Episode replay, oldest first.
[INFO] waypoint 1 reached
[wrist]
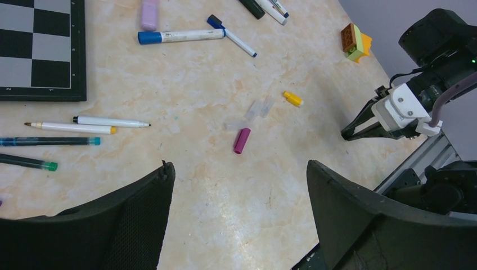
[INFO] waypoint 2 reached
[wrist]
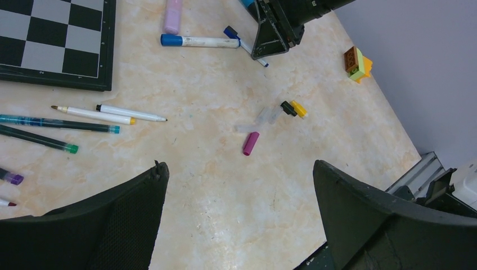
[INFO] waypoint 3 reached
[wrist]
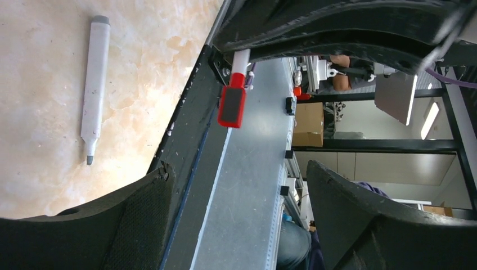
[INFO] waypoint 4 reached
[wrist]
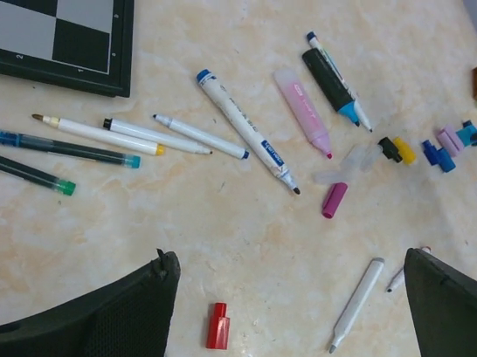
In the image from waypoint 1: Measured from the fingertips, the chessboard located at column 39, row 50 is 28.9 centimeters away.
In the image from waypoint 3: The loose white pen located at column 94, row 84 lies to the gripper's left.
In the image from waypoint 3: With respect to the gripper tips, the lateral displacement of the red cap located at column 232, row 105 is 0.6 centimeters to the left.
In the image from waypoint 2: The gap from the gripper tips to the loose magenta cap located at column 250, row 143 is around 22.7 centimeters.
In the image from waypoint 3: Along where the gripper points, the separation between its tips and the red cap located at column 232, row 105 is 2.6 centimeters.
